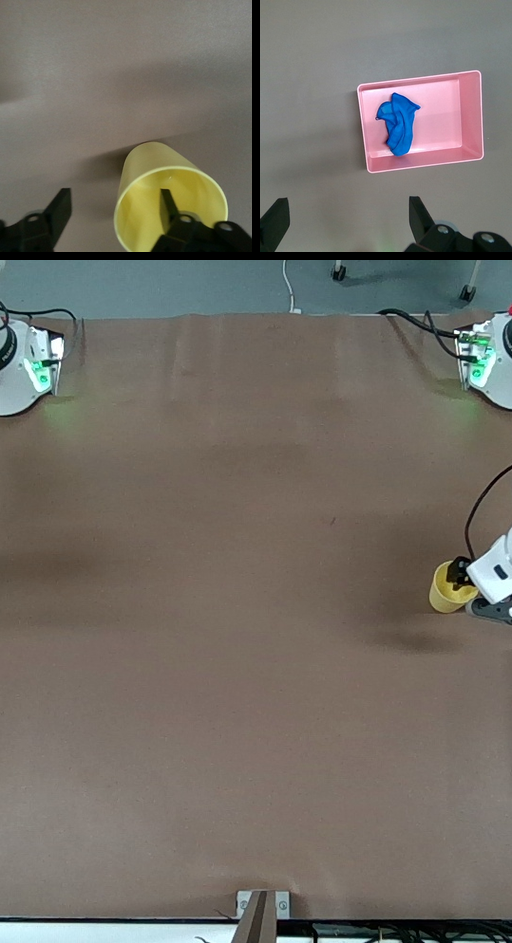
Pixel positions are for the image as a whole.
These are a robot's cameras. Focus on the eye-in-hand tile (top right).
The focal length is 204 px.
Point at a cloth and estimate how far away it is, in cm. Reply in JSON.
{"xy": [399, 126], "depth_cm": 60.2}
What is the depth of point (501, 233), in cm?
69.1
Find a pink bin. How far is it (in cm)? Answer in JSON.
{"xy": [474, 116], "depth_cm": 56.0}
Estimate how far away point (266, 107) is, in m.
0.623
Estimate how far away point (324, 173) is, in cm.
65.7
